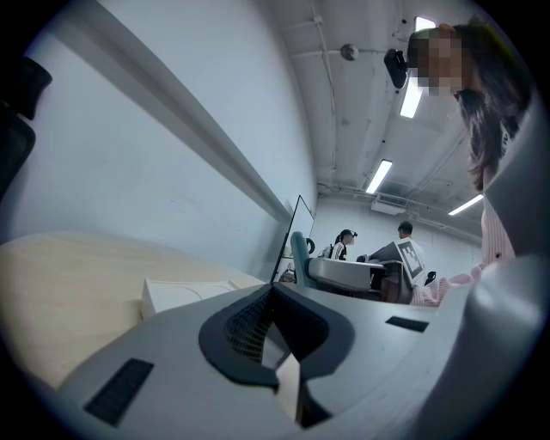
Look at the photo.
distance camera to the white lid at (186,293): 0.23 metres
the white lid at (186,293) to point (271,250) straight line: 1.90 metres
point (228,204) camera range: 1.06 metres
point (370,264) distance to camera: 0.13 metres
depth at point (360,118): 1.63 metres
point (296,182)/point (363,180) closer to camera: point (296,182)
